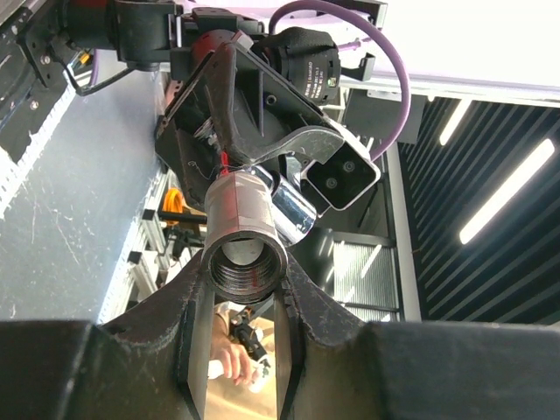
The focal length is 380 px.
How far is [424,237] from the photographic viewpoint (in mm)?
4289

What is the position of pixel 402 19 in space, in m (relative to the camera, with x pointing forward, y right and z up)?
(0.753, 0.234, 0.368)

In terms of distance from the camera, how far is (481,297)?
10.847ft

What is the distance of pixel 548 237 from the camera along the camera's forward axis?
2620 mm

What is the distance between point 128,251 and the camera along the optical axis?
2.524 feet

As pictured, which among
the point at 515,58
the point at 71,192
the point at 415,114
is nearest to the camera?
the point at 71,192

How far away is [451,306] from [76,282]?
12.250 feet

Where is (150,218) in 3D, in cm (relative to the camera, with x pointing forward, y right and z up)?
(86.0, -30.5, -2.0)

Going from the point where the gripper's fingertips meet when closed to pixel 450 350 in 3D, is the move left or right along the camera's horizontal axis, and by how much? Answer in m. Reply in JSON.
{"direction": "right", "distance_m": 0.031}

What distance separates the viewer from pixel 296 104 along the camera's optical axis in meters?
0.230

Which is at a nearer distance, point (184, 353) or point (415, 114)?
point (184, 353)

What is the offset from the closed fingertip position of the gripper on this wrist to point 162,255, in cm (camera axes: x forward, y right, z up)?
(83.2, -29.7, -10.4)

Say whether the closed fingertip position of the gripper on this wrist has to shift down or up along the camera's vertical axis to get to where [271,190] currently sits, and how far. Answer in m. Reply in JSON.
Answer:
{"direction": "up", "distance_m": 0.028}

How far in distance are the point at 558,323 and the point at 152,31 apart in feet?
9.457

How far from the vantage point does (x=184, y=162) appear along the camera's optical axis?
0.608ft

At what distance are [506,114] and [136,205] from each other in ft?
11.075

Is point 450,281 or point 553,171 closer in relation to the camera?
point 553,171

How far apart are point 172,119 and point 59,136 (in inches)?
14.06

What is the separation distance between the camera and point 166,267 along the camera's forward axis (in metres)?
1.023

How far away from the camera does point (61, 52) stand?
1.473ft

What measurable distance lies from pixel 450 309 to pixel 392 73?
3384mm

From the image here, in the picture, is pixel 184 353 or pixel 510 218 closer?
pixel 184 353

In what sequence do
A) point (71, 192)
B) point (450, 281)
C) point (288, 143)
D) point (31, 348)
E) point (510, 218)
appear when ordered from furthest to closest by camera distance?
point (450, 281) > point (510, 218) > point (71, 192) > point (288, 143) > point (31, 348)

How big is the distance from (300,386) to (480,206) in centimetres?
381.4

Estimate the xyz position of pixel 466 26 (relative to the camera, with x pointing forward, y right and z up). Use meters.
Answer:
(0.759, 0.356, 0.352)

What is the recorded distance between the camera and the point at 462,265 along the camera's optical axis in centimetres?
359.6

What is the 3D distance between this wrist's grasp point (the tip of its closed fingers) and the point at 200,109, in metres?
0.107
